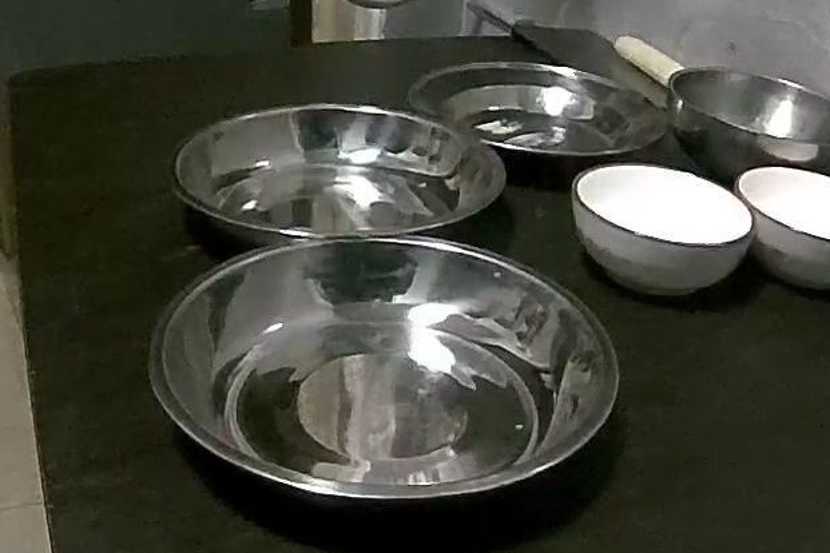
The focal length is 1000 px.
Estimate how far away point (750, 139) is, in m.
0.523
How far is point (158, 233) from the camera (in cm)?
47.9
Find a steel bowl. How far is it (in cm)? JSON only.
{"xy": [337, 369], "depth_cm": 38.0}
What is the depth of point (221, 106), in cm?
62.4
